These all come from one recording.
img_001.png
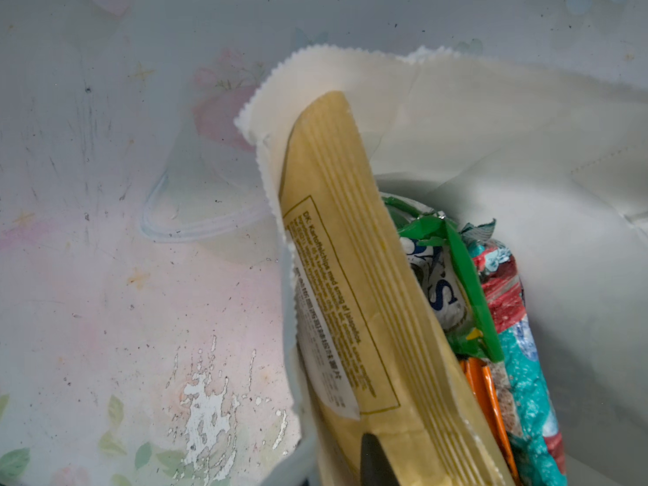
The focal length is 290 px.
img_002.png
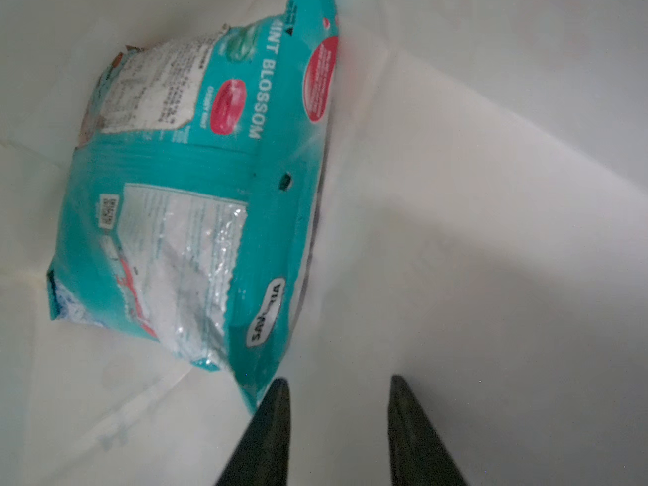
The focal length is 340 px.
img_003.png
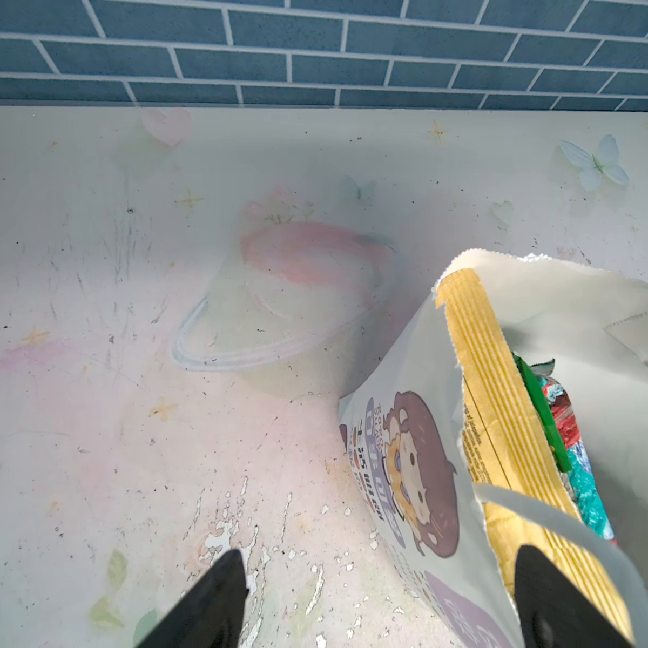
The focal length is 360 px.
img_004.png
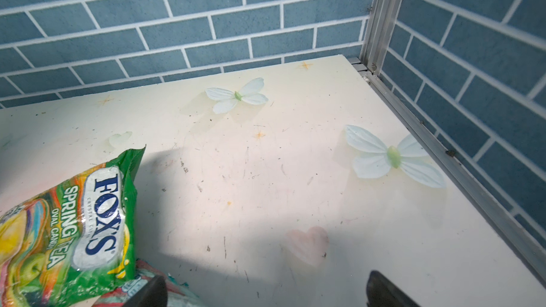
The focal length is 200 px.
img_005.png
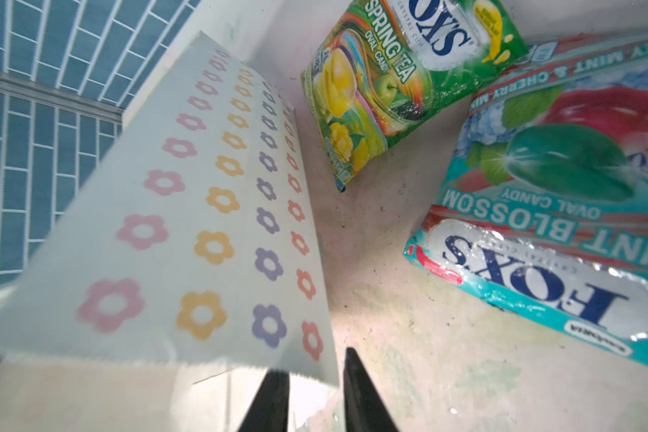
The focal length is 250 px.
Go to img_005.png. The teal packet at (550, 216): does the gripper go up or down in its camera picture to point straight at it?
up
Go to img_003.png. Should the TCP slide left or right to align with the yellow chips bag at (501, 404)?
right
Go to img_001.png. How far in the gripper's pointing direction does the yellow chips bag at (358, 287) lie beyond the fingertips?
22 millimeters
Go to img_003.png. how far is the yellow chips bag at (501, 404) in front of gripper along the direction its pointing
57 millimeters
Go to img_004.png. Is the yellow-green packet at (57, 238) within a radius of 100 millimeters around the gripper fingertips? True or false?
false
